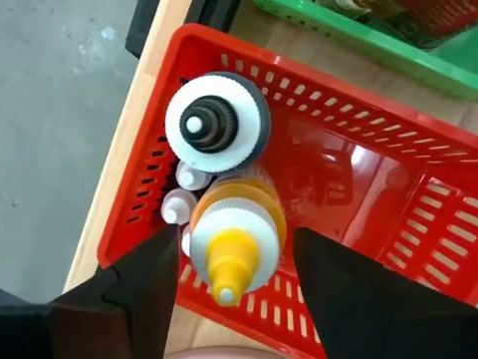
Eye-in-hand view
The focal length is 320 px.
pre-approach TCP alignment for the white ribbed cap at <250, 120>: 0.2 centimetres to the right, 4.1 centimetres up.
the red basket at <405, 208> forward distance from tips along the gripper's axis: 6.5 centimetres.
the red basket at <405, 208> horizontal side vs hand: Right.
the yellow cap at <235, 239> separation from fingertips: 2.2 centimetres.
